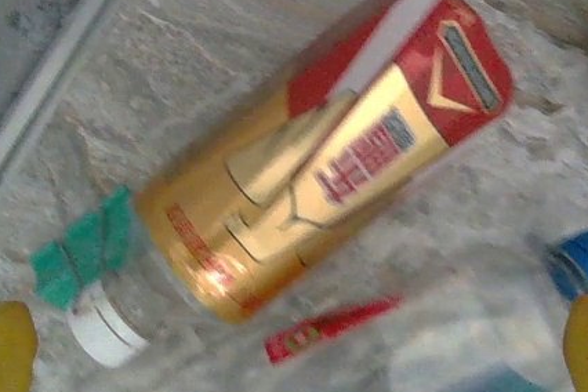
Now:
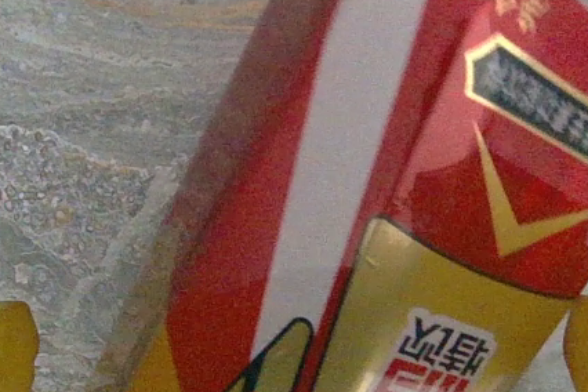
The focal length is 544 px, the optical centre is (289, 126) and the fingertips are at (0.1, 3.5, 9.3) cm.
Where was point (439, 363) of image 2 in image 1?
[394, 139]
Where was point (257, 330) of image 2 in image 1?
[330, 90]
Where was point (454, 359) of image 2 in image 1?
[400, 140]
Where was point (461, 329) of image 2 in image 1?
[406, 127]
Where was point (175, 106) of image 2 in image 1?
[263, 46]
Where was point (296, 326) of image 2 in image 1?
[347, 92]
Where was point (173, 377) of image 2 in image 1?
[280, 103]
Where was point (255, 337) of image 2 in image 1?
[328, 92]
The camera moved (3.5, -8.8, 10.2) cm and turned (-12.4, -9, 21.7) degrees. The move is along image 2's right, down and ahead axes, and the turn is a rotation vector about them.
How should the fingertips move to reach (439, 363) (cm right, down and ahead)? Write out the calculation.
In image 1: (394, 139)
Lens distortion: small
Without the rotation = (394, 139) rotated by (12.4, 9, -21.7) degrees = (463, -40)
Parallax in y = -40 − 363 = -403 px
Pixels from centre = -40 − 126 = -166 px
Depth = (focal length × move down − pixels from centre × move ahead) ÷ parallax = (544 × (-8.8) − (-166) × 10.2) ÷ (-403) = (-4787.2 − (-1693.2)) ÷ (-403) = -3094 ÷ (-403) = 7.7 cm
Right of the camera = (x − centre x) × depth ÷ focal length = (439 − 289) × 7.7 ÷ 544 = 2.1 cm
Down from the camera = (y − centre y) × depth ÷ focal length = (363 − 126) × 7.7 ÷ 544 = 3.4 cm
Offset = (right, down, depth) − fingertips = (2.1, 3.4, 7.7) − (0.1, 3.5, 9.3) = (2.0, -0.1, -1.6) cm
Between the fingers? maybe
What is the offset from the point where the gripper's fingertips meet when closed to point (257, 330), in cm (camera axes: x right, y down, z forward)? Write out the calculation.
In image 1: (330, 90)
Lens distortion: small
Without the rotation = (330, 90) rotated by (12.4, 9, -21.7) degrees = (379, -62)
Parallax in y = -62 − 330 = -392 px
Pixels from centre = -62 − 126 = -188 px
Depth = (focal length × move down − pixels from centre × move ahead) ÷ parallax = (544 × (-8.8) − (-188) × 10.2) ÷ (-392) = (-4787.2 − (-1917.6)) ÷ (-392) = -2869.6 ÷ (-392) = 7.3 cm
Right of the camera = (x − centre x) × depth ÷ focal length = (257 − 289) × 7.3 ÷ 544 = -0.4 cm
Down from the camera = (y − centre y) × depth ÷ focal length = (330 − 126) × 7.3 ÷ 544 = 2.7 cm
Offset = (right, down, depth) − fingertips = (-0.4, 2.7, 7.3) − (0.1, 3.5, 9.3) = (-0.5, -0.8, -2.0) cm
Between the fingers? maybe
